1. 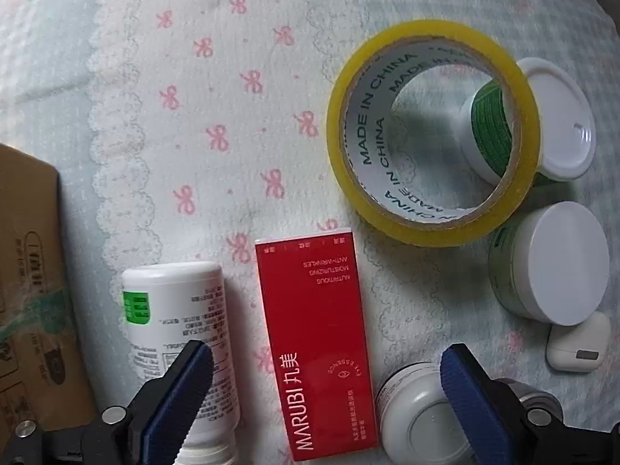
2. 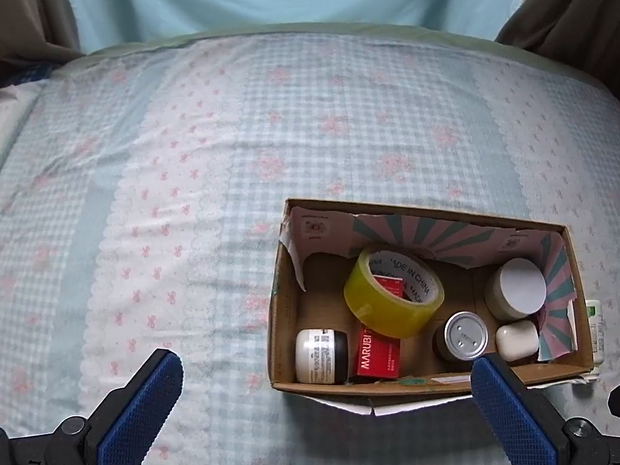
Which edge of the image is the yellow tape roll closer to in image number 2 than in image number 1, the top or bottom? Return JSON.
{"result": "bottom"}
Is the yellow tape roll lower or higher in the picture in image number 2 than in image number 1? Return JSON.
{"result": "lower"}
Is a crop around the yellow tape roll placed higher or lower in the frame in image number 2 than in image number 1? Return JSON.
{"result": "lower"}
